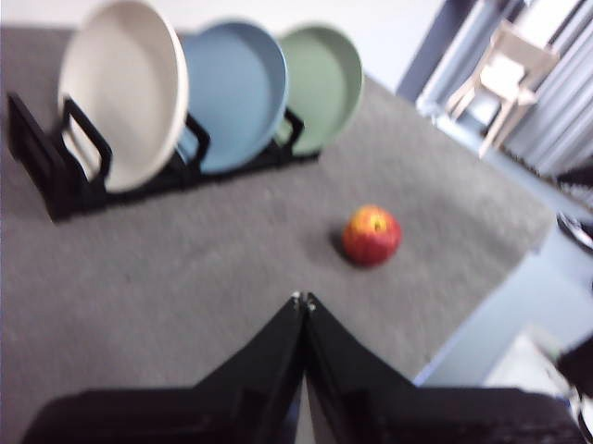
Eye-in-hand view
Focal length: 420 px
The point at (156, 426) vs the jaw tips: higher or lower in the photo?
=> lower
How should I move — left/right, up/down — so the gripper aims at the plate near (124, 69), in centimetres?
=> left 19.5, up 6.6
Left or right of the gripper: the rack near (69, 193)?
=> left
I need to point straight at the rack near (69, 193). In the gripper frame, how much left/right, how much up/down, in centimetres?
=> left 23.7, down 5.1
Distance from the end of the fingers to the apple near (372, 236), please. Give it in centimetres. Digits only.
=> 39.2
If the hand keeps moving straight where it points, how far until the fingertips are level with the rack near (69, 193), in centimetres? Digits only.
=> 30.5
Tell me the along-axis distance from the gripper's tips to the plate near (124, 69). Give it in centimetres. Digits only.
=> 38.3
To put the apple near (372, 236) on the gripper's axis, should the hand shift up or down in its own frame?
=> down
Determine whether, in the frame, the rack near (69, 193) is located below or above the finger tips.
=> above
